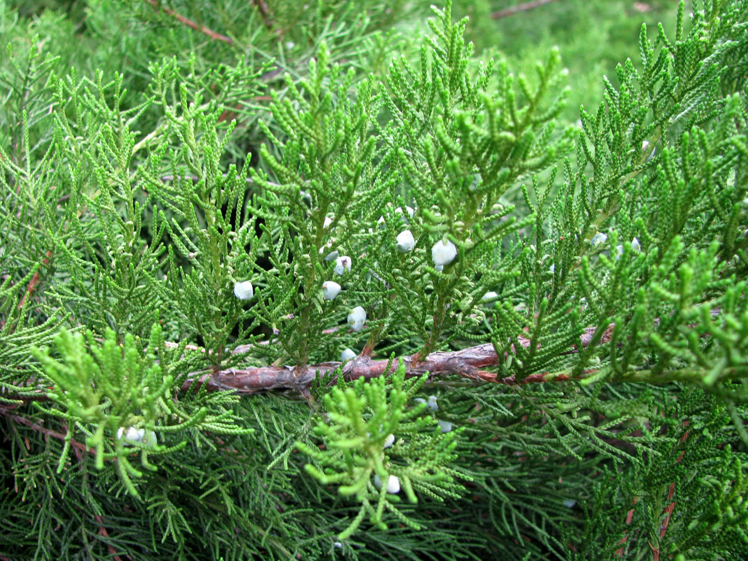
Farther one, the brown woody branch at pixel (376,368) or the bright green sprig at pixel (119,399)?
the brown woody branch
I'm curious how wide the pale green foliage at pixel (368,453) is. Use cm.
3.5 centimetres
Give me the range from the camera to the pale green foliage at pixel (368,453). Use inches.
6.3 inches
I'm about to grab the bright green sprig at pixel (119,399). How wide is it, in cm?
5.3 centimetres
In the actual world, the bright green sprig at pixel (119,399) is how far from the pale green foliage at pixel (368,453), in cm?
5.9 centimetres
